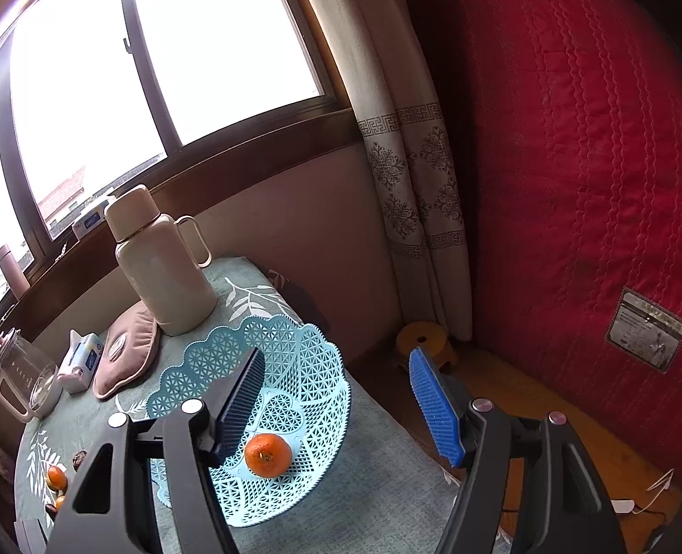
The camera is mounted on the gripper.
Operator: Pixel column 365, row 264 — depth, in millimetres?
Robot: 934
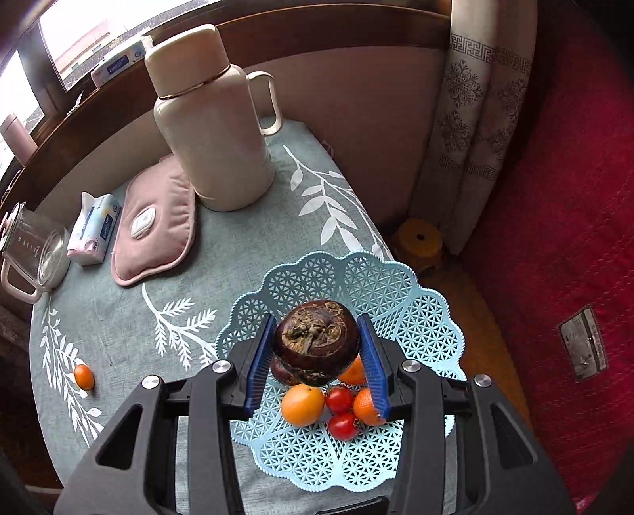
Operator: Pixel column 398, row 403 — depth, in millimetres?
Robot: 62
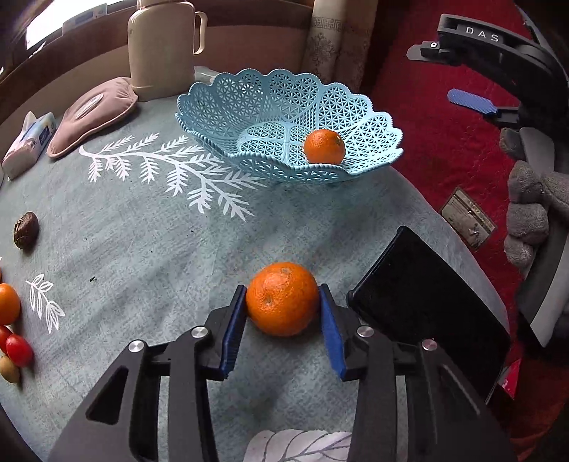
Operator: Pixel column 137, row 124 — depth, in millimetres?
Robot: 217
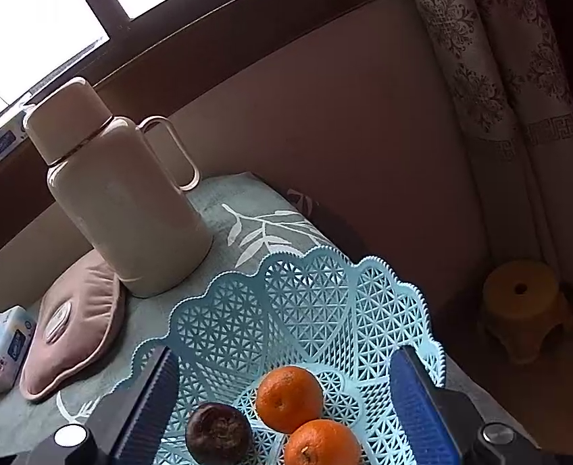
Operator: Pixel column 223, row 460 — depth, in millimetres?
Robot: 213
